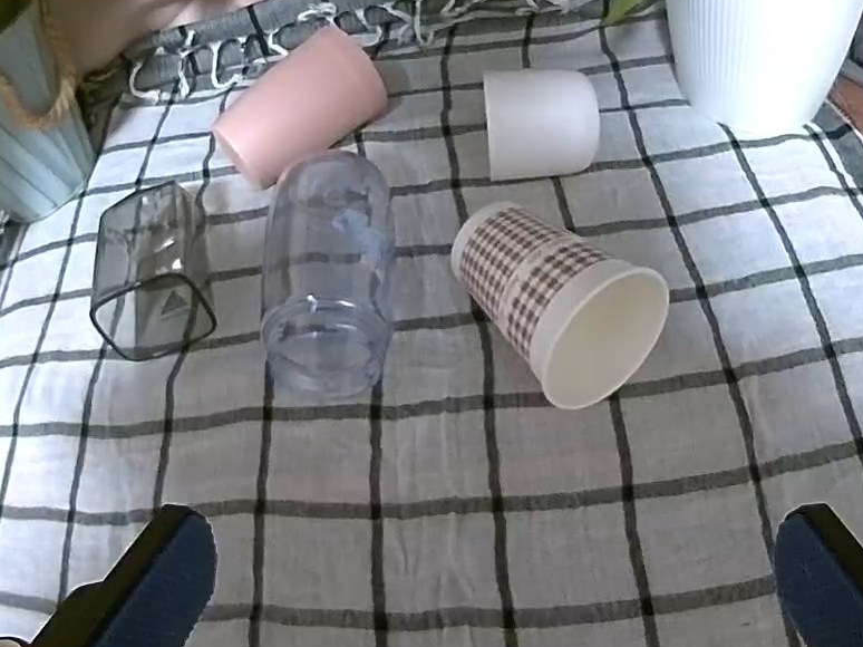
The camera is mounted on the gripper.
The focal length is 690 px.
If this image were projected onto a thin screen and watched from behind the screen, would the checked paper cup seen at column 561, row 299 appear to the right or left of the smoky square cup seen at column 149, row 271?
left
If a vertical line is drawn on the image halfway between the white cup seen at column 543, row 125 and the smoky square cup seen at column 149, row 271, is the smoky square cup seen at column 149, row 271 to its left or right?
left
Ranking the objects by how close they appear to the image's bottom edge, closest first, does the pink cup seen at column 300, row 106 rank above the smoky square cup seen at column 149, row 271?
no
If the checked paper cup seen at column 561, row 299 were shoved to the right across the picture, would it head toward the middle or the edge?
the edge
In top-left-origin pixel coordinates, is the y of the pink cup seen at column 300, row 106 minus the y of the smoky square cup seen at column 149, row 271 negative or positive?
negative
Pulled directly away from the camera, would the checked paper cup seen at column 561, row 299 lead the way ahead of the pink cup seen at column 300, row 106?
no
